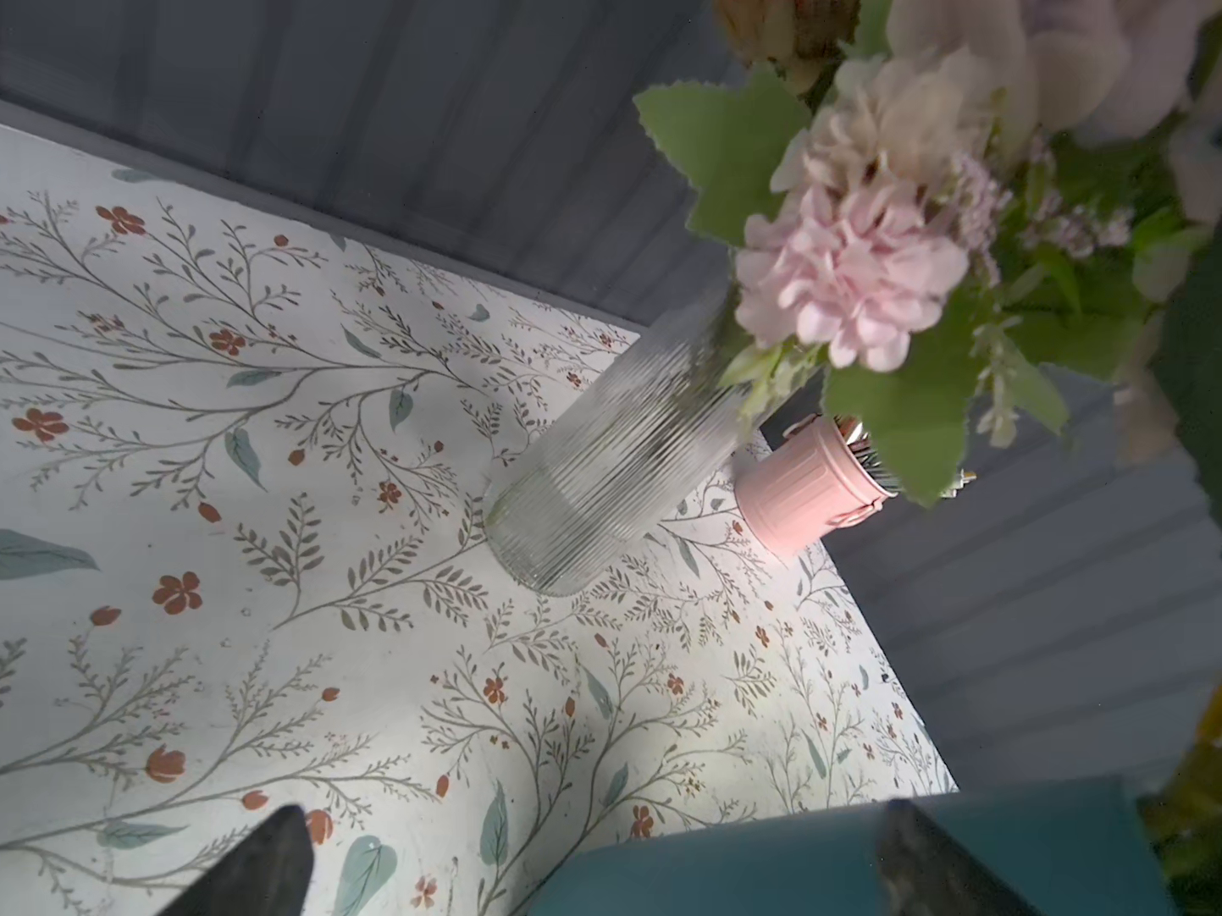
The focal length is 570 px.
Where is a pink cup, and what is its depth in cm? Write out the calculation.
Location: (807, 492)
Opposite edges: (754, 534), (853, 458)
Span in the image = √((853 − 754)² + (534 − 458)²) = 125 px
Physical span ≈ 10.9 cm
Distance = focal length × physical span ÷ span in the image = 570 × 10.9 ÷ 125 = 49.7 cm
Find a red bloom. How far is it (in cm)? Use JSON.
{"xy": [45, 425], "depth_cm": 22.1}
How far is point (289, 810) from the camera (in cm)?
9.1
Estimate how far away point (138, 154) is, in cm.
32.0
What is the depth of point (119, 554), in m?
0.215
